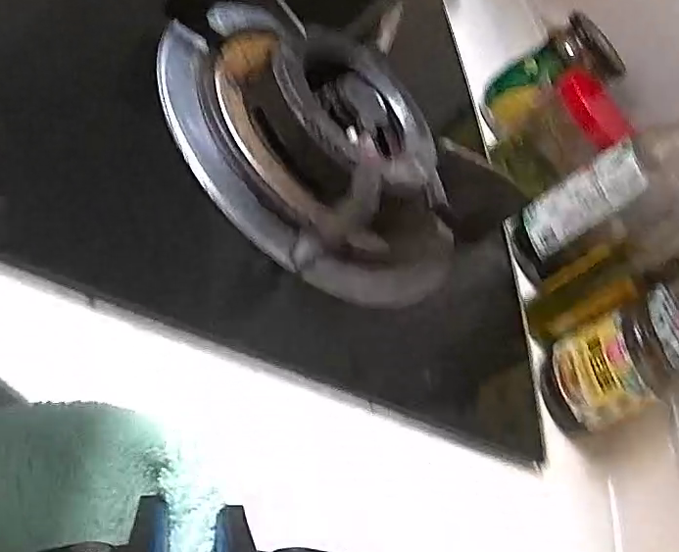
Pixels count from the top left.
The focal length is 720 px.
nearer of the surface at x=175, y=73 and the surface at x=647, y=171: the surface at x=175, y=73
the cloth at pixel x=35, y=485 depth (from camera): 0.13 m
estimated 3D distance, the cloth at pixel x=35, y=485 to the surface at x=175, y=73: 0.27 m
